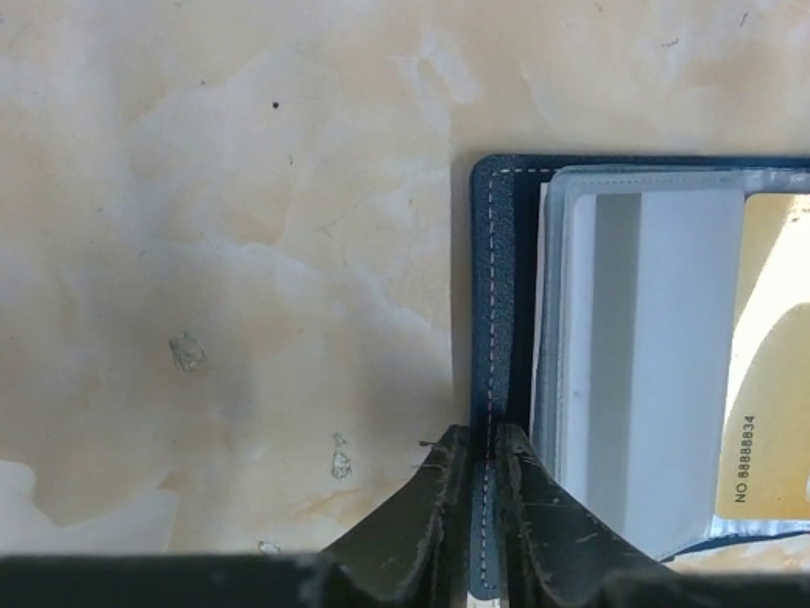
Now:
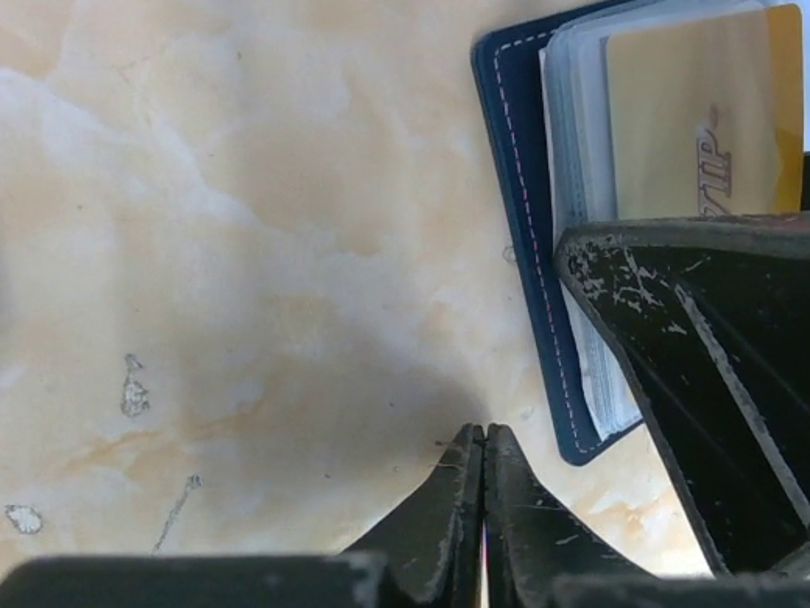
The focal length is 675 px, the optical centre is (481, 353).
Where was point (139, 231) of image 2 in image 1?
[341, 343]
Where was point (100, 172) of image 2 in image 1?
[314, 304]
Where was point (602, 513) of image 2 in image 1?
[754, 557]
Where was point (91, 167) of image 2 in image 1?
[307, 301]
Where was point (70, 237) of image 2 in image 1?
[295, 352]
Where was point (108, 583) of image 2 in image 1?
on the gripper
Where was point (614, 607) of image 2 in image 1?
on the gripper
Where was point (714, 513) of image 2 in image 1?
moved
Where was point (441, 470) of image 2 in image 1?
on the gripper
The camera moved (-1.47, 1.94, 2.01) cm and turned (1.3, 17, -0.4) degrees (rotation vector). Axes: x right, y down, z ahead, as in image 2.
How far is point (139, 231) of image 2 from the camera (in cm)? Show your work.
In image 1: (341, 343)
Lens distortion: small
Without the rotation = (341, 343) rotated by (-1.3, -17, 0.4) degrees = (111, 356)
Disparity in y = 356 - 231 = 125 px
Pixels from centre = 356 - 353 = 3 px
Depth = (focal length · move down - pixels from centre · move ahead) / disparity = (675 · 1.94 - 3 · 2.01) / 125 = (1309.5 - 6.03) / 125 = 1303.47 / 125 = 10.4 cm
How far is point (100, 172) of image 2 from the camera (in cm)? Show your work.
In image 1: (314, 304)
Lens distortion: small
Without the rotation = (314, 304) rotated by (-1.3, -17, 0.4) degrees = (78, 312)
Disparity in y = 312 - 172 = 140 px
Pixels from centre = 312 - 353 = -41 px
Depth = (focal length · move down - pixels from centre · move ahead) / disparity = (675 · 1.94 - (-41) · 2.01) / 140 = (1309.5 - (-82.41)) / 140 = 1391.91 / 140 = 9.9 cm
